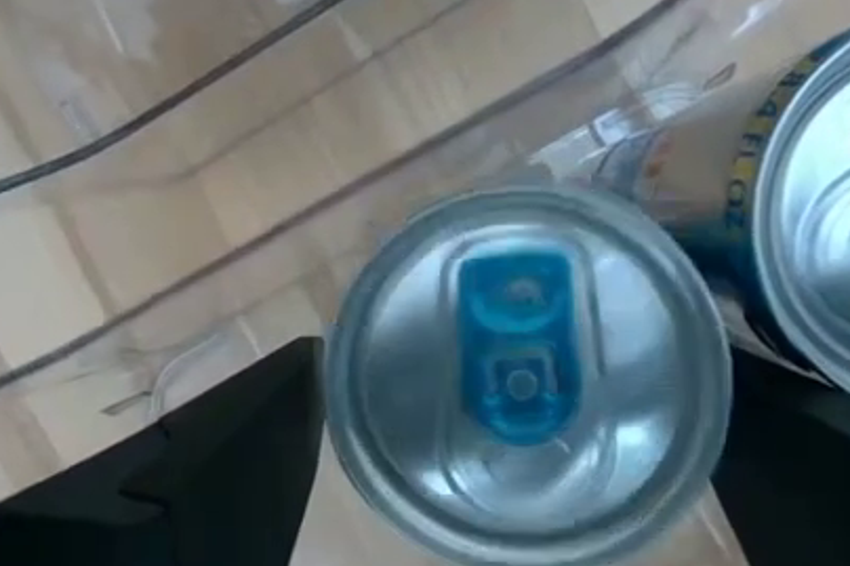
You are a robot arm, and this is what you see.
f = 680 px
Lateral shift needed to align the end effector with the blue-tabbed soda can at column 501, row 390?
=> left 0.3 cm
